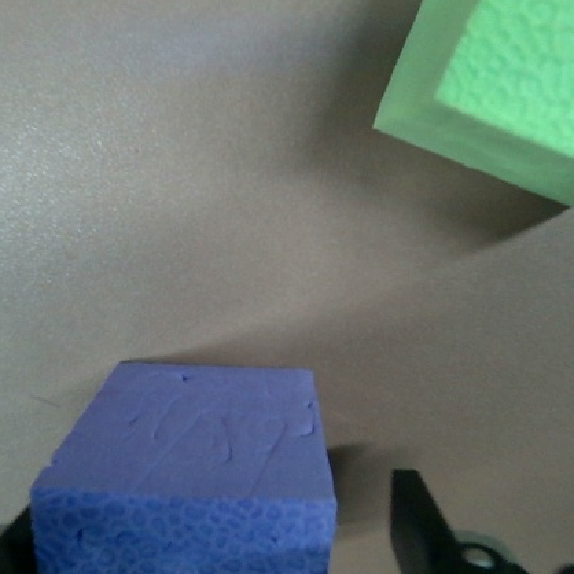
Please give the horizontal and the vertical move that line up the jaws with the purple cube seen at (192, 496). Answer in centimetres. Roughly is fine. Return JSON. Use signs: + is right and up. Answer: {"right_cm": 0, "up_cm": 3}
